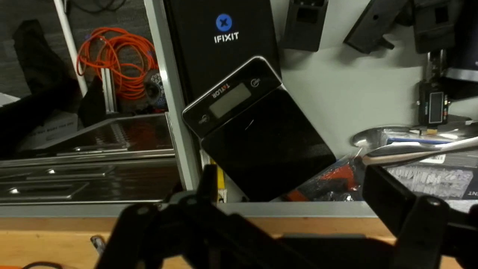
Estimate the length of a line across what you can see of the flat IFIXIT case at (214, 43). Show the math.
Physical size: about 14.0 cm
Endpoints: (174, 52), (274, 31)
Size in pixels = sqrt((274 - 174)^2 + (52 - 31)^2) = 102 px
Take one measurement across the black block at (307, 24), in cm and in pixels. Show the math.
Physical size: about 4.4 cm
Endpoints: (286, 20), (322, 27)
Size in pixels = sqrt((322 - 286)^2 + (27 - 20)^2) = 37 px
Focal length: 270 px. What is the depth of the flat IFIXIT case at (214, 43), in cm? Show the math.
Distance = focal length * physical size / size in pixels = 270 * 14.0 / 102 = 37.1 cm
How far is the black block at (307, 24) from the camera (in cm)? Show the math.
Distance = focal length * physical size / size in pixels = 270 * 4.4 / 37 = 32.1 cm
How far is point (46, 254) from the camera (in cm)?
39.7
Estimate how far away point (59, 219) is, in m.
0.413
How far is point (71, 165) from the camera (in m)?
0.655
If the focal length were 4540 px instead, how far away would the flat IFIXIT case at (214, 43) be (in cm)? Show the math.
Distance = focal length * physical size / size in pixels = 4540 * 14.0 / 102 = 623.1 cm
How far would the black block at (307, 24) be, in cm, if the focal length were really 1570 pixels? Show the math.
Distance = focal length * physical size / size in pixels = 1570 * 4.4 / 37 = 186.7 cm
